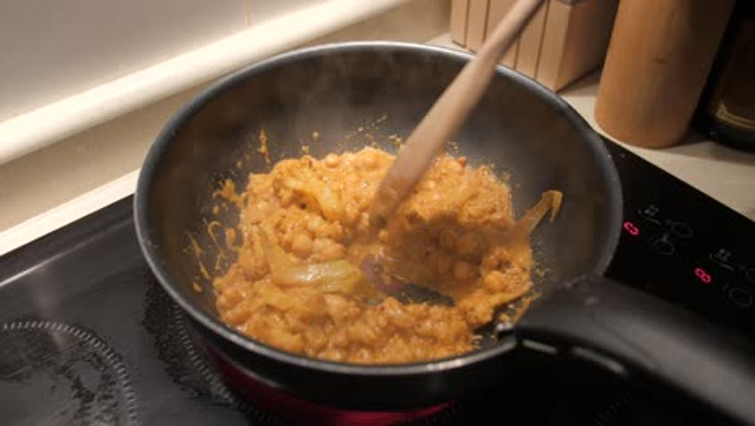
Input: Tell me the distance from the camera to the cooked onion slice at 317,273. Answer in millimetres.
Output: 549
Input: How wide is the cooked onion slice at 317,273, for grasping purposes (millimetres)?
Output: 14
Input: Give me a length estimate for the cooked onion slice at 317,273. Answer in millimetres.
Output: 74
